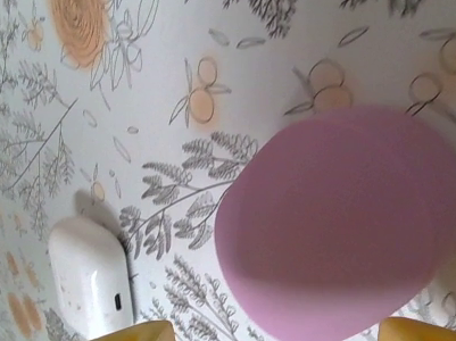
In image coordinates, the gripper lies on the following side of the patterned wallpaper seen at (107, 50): right.
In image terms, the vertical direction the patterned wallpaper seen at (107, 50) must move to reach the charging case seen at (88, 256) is down.
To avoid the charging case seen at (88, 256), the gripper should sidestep right.
